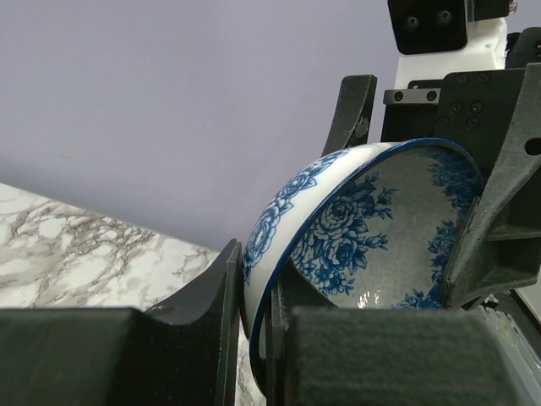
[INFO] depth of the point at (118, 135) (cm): 61.3
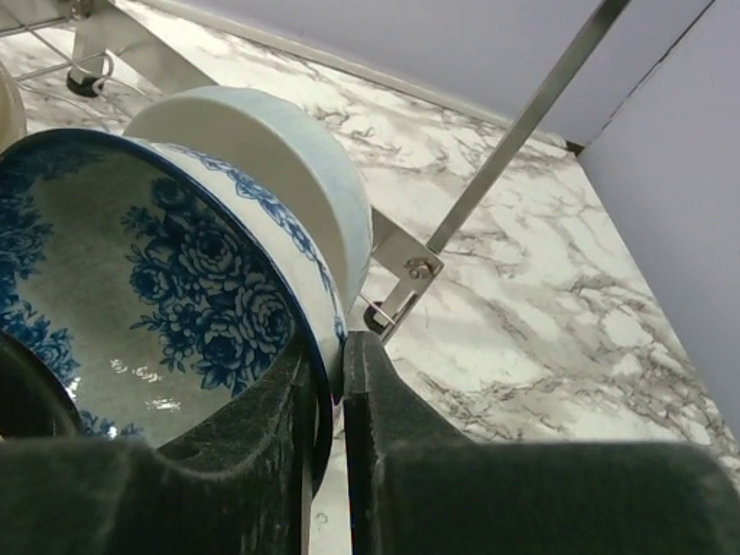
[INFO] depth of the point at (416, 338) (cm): 37.9
